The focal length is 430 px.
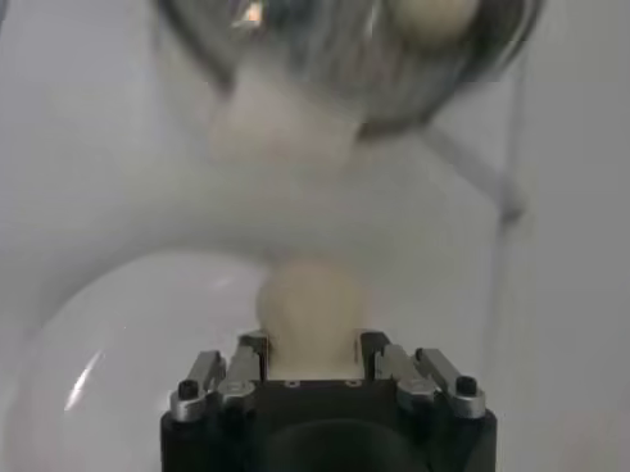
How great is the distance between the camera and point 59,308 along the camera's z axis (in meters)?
0.392

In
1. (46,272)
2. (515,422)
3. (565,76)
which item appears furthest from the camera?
(565,76)

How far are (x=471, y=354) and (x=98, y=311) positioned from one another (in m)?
0.439

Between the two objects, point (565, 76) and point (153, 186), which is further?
point (565, 76)

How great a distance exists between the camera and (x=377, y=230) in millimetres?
531

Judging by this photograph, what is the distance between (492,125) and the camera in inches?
23.69

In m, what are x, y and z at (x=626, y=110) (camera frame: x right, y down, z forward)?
(0.339, -0.136, 0.478)

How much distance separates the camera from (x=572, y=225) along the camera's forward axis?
469 mm

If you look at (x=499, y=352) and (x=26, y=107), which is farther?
(x=499, y=352)

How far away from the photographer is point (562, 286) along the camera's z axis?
46.0cm

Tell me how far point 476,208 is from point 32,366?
54.7cm

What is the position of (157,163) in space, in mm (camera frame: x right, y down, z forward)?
(-167, -76, 442)

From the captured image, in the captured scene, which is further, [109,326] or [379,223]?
[379,223]

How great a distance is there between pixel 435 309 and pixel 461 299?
0.135 feet

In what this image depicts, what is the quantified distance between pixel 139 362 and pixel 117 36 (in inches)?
13.34

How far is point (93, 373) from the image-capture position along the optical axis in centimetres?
39.2

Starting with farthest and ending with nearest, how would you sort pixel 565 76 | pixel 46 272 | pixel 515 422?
pixel 565 76 > pixel 515 422 > pixel 46 272

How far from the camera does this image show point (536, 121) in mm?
540

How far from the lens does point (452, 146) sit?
1.915 feet

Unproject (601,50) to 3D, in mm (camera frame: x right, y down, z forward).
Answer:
(322, -209, 495)

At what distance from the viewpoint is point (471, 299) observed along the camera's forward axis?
56.4 centimetres

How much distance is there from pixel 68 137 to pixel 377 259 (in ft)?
1.197

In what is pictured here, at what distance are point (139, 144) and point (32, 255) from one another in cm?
15.0
